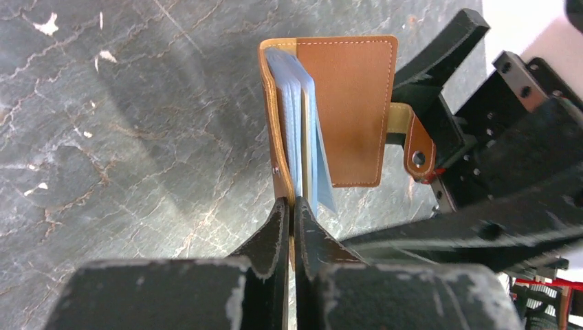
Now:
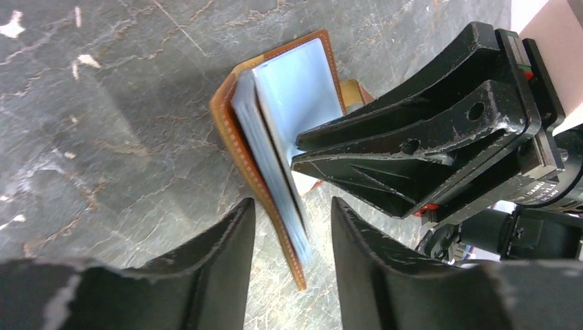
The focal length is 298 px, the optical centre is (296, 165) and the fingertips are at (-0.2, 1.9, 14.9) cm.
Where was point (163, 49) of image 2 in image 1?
[169, 50]
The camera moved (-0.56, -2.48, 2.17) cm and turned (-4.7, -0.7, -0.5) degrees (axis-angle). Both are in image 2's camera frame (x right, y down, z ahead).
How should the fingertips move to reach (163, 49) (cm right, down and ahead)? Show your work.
Same point in image 1: (169, 50)
Lens distortion: small
With the camera's turn undone = (169, 50) rotated by (4.7, 0.7, 0.5) degrees = (170, 20)
Parallax in y = 20 - 49 = -29 px
Pixels from centre = 20 - 165 = -145 px
Depth = (focal length * move down - pixels from centre * move ahead) / parallax = (298 * (-2.48) - (-145) * 2.17) / (-29) = (-739.04 - (-314.65)) / (-29) = -424.39 / (-29) = 14.6 cm
Right of the camera = (x - centre x) * depth / focal length = (163 - 296) * 14.6 / 298 = -6.5 cm
Down from the camera = (y - centre y) * depth / focal length = (49 - 165) * 14.6 / 298 = -5.7 cm
From the fingertips = (right, down, depth) - fingertips = (-6.5, -5.7, 14.6) - (-0.2, 1.9, 14.9) = (-6.3, -7.6, -0.3) cm
Would closing now pinch that exact spot? no
